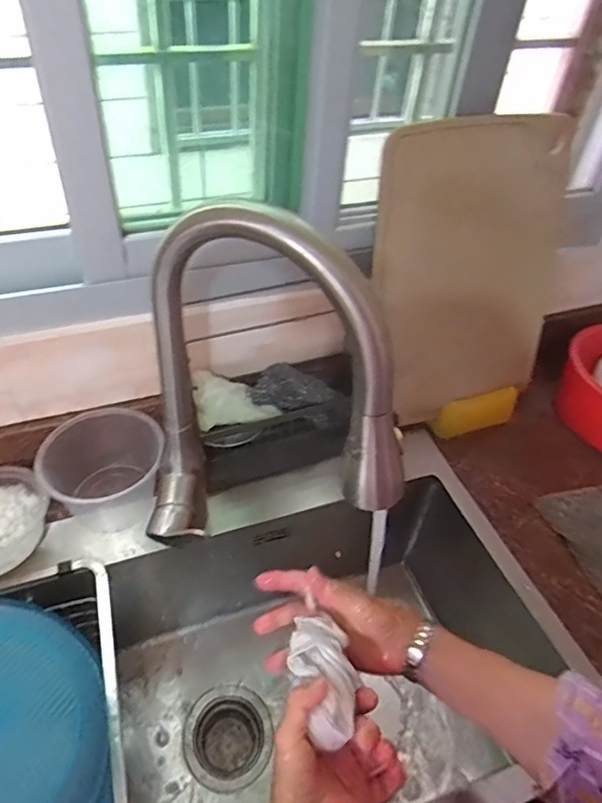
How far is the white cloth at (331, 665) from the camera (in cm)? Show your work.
Opposite edges: (300, 616), (343, 747)
Physical size ~ 11.7 cm
Size in the image = sqrt((343 - 300)**2 + (747 - 616)**2) = 138 px
Focal length ~ 520 px
Distance from the camera = focal length * physical size / size in the image = 520 * 11.7 / 138 = 44.1 cm
